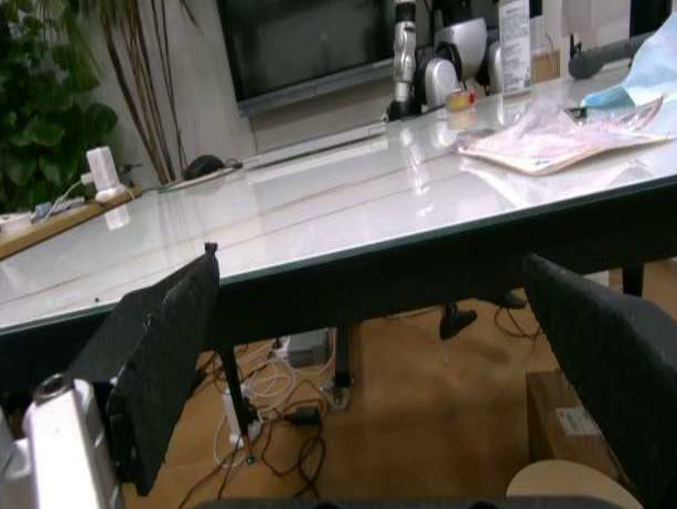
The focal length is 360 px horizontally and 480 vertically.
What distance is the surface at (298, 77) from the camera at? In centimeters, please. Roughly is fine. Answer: 236 centimeters.
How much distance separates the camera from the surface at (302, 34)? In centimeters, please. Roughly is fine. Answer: 230 centimeters.
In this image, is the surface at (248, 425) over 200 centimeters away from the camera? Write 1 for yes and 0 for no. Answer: 0
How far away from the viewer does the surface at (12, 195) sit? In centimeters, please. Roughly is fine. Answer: 210 centimeters.
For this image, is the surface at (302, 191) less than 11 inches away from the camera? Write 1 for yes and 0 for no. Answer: 0
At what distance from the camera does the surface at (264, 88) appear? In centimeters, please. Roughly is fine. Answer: 238 centimeters.
